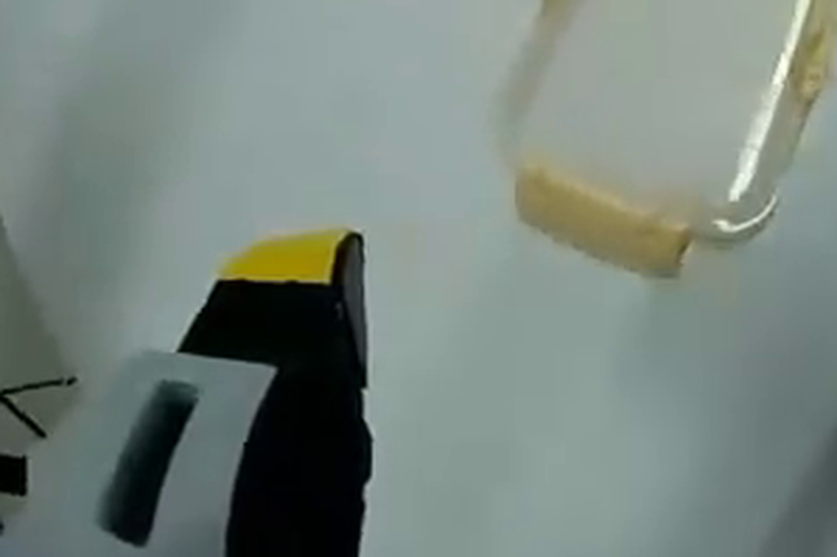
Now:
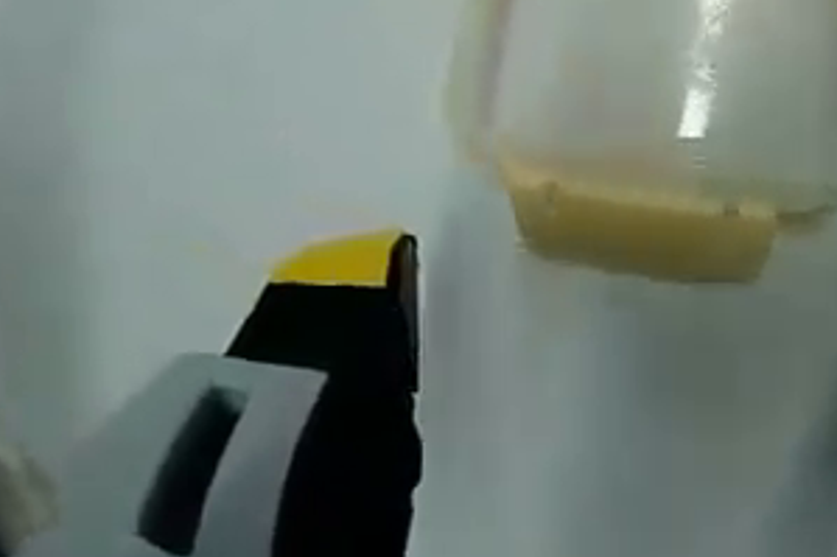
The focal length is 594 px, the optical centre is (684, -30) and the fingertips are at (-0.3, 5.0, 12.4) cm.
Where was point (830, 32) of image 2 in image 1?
[773, 111]
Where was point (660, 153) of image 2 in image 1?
[622, 169]
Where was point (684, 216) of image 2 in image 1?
[623, 217]
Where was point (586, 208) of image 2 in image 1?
[560, 196]
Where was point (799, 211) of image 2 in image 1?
[705, 231]
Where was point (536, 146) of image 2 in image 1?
[542, 151]
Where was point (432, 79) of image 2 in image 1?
[484, 93]
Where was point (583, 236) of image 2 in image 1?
[554, 218]
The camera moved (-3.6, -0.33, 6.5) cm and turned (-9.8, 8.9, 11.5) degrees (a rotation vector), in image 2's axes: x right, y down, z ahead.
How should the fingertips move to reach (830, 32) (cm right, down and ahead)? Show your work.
Match in image 1: (773, 111)
Lens distortion: small
Corrected for the turn = (773, 111) rotated by (9.8, -8.9, -11.5) degrees = (695, -4)
Disparity in x = 695 − 830 = -135 px
Pixels from centre = 695 − 684 = 11 px
Depth = (focal length × move right − pixels from centre × move ahead) / disparity = (594 × (-3.6) − 11 × 6.5) / (-135) = (-2138.4 − 71.5) / (-135) = -2209.9 / (-135) = 16.4 cm
Right of the camera = (x − centre x) × depth / focal length = (830 − 684) × 16.4 / 594 = 4.0 cm
Down from the camera = (y − centre y) × depth / focal length = (32 − (-30)) × 16.4 / 594 = 1.7 cm
Offset = (right, down, depth) − fingertips = (4.0, 1.7, 16.4) − (-0.3, 5.0, 12.4) = (4.3, -3.3, 4.0) cm
Would closing now pinch that exact spot? no
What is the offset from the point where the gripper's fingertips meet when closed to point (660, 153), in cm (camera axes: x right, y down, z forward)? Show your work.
Match in image 1: (622, 169)
Lens distortion: small
Corrected for the turn = (622, 169) rotated by (9.8, -8.9, -11.5) degrees = (562, 82)
Disparity in x = 562 − 660 = -98 px
Pixels from centre = 562 − 684 = -122 px
Depth = (focal length × move right − pixels from centre × move ahead) / disparity = (594 × (-3.6) − (-122) × 6.5) / (-98) = (-2138.4 − (-793)) / (-98) = -1345.4 / (-98) = 13.7 cm
Right of the camera ≈ -0.6 cm
Down from the camera ≈ 4.4 cm
Offset = (right, down, depth) − fingertips = (-0.6, 4.4, 13.7) − (-0.3, 5.0, 12.4) = (-0.3, -0.6, 1.3) cm
Would closing now pinch that exact spot? maybe
